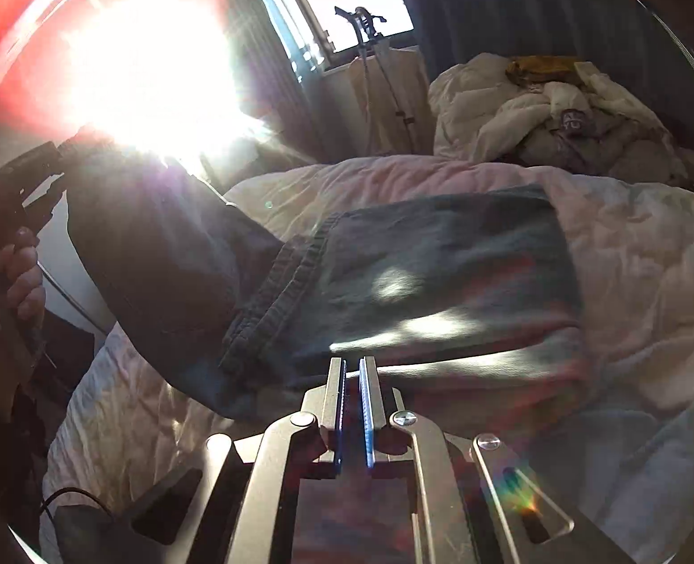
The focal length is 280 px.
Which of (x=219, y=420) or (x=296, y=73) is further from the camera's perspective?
(x=296, y=73)

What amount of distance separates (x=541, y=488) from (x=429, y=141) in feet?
4.382

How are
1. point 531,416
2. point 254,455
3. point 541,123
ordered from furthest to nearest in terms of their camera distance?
point 541,123 > point 531,416 > point 254,455

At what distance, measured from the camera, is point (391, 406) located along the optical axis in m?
0.091

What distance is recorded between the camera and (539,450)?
10.8cm

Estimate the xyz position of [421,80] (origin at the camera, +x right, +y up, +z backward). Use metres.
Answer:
(0.337, 0.932, -0.971)

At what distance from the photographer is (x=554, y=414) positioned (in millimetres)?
115

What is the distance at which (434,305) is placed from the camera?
0.594 feet

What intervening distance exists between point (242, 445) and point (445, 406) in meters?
0.117

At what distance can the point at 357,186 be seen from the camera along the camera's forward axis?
418 mm

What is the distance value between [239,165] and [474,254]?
1353 millimetres

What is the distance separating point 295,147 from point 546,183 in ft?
5.407

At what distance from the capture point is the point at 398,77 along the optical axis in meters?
0.988

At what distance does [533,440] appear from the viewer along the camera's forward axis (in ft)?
0.371

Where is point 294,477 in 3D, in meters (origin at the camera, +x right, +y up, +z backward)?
(-0.014, -0.052, -0.059)

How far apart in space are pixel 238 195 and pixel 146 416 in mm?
532

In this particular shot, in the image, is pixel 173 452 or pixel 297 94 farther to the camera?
pixel 297 94

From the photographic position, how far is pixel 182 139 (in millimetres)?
1370

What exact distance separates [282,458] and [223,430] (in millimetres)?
171

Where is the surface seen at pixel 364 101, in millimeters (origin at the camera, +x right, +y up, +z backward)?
(86, 900, -1144)

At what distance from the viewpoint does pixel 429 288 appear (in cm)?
19.0

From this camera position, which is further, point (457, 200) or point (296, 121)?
point (296, 121)

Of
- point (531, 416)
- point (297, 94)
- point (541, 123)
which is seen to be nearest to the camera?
point (531, 416)
